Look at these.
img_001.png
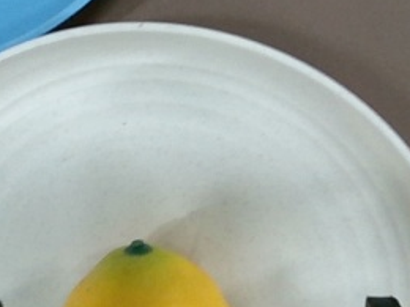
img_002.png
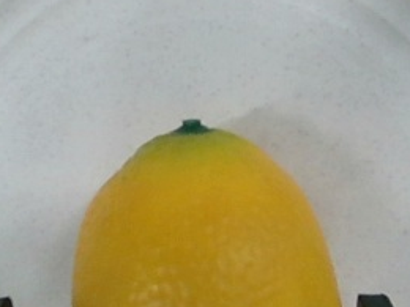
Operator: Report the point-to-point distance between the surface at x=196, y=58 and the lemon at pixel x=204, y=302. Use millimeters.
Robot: 72 mm
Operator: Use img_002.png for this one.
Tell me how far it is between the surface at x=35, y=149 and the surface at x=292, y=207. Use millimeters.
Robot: 80 mm
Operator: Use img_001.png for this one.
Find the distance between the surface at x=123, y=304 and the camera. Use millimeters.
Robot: 187 mm
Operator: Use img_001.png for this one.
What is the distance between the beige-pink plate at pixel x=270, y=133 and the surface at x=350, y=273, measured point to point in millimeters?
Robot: 60 mm
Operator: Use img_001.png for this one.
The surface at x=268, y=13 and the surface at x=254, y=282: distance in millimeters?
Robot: 100 mm
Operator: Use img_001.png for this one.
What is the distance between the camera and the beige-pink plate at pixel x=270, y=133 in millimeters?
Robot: 211 mm
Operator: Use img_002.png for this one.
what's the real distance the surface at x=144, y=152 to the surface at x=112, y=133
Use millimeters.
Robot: 36 mm
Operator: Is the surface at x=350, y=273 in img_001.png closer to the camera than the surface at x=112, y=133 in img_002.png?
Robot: no
